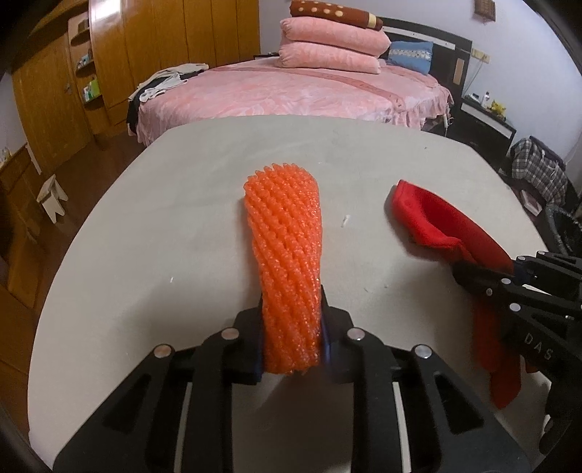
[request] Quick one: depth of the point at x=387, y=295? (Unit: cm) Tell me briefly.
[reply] The point at x=387, y=295 has a depth from the camera of 12.8 centimetres.
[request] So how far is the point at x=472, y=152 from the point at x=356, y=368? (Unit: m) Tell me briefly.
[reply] The Euclidean distance from the point at x=472, y=152 to the point at x=356, y=368 measures 0.420 metres.
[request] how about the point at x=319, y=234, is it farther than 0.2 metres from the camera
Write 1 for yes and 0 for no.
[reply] 0
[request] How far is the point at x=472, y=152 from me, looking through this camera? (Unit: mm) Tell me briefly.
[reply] The distance from the camera to the point at x=472, y=152 is 281 millimetres.
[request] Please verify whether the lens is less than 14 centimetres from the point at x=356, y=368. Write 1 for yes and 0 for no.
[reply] 1
